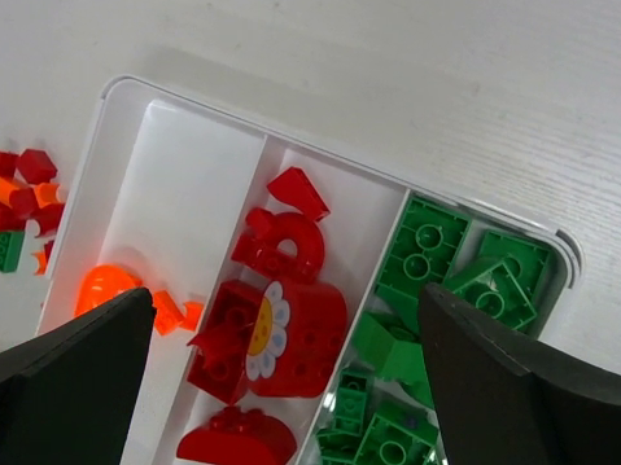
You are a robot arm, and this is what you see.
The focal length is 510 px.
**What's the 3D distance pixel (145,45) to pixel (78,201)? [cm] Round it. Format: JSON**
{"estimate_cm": 11}

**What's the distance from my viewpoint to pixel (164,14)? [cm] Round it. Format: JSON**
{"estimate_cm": 33}

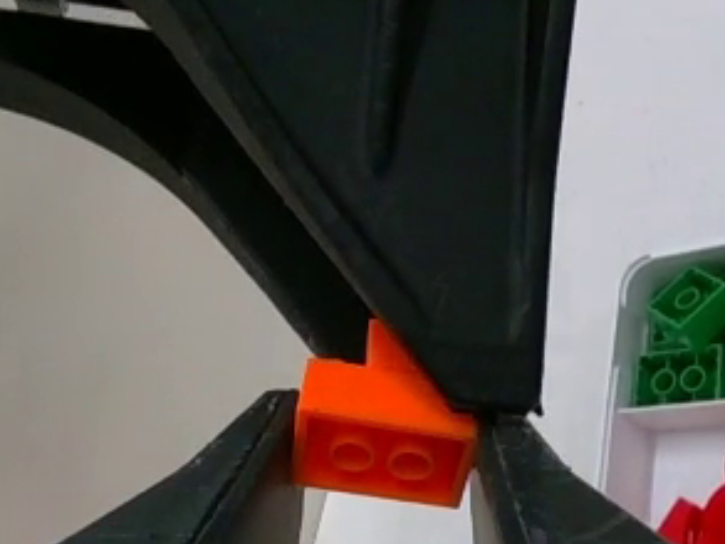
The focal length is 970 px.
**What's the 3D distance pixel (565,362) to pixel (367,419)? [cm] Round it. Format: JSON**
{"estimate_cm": 47}

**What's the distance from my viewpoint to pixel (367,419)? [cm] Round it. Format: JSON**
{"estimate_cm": 12}

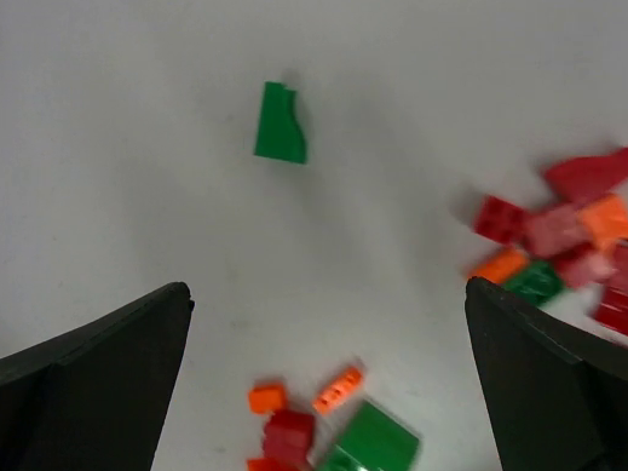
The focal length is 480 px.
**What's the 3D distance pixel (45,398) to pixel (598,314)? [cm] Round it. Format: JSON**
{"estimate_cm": 19}

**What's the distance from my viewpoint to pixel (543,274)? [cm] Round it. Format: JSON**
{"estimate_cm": 18}

